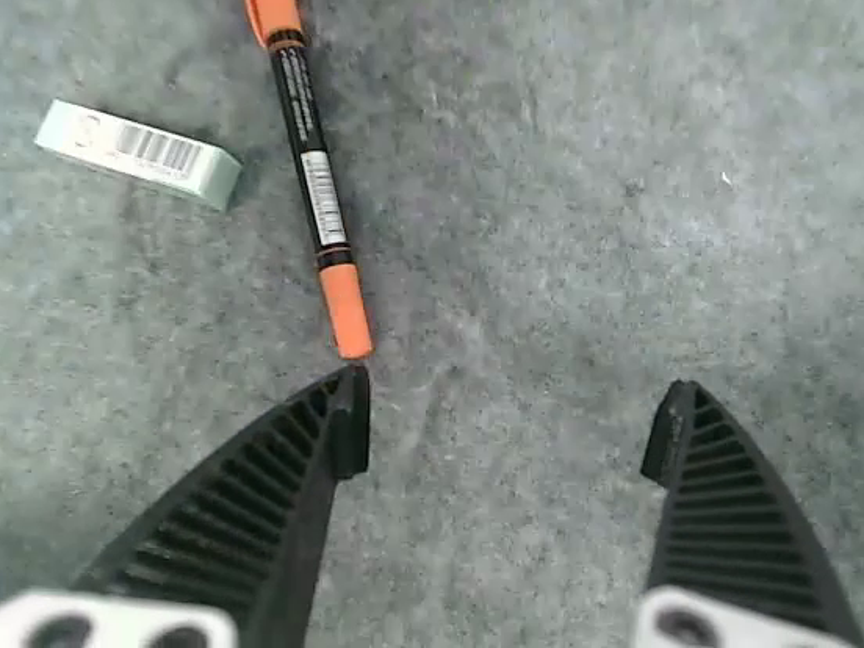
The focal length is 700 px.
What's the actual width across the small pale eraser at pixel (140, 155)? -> 15 mm
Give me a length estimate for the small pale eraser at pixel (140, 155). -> 62 mm
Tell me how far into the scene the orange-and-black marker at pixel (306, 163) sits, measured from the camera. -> 206 mm
